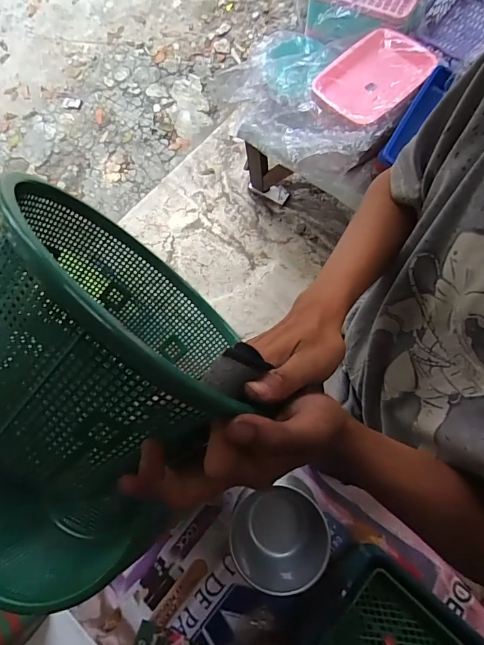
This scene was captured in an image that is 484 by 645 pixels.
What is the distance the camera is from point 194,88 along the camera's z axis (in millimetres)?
1787

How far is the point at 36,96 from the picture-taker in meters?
1.820

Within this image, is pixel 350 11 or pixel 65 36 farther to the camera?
pixel 65 36

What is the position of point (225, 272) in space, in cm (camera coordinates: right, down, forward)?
(-6.8, -20.6, 157.6)

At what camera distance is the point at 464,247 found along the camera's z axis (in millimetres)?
310

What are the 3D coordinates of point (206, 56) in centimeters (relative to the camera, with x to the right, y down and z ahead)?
(-17.6, -129.4, 183.3)

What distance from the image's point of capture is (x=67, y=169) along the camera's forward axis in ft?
5.729

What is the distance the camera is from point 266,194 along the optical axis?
63.84 inches

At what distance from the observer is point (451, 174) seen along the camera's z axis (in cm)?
32.7

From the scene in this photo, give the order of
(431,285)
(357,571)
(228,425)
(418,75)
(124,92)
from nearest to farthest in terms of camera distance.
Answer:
(228,425)
(431,285)
(357,571)
(418,75)
(124,92)

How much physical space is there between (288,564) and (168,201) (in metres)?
1.391

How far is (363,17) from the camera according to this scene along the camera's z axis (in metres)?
1.021

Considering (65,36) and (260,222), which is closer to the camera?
(260,222)

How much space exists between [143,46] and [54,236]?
6.626ft

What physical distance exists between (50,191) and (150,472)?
9.31 inches

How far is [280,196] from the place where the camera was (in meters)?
1.618

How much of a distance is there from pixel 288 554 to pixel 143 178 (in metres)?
1.541

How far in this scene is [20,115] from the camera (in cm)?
181.4

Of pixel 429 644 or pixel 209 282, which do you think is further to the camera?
pixel 209 282

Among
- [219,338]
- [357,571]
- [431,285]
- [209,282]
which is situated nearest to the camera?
[431,285]

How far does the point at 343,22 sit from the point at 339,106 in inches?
9.51

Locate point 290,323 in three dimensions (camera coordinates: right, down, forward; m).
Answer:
(0.041, 0.000, 0.327)

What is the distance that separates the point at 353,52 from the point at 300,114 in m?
0.218
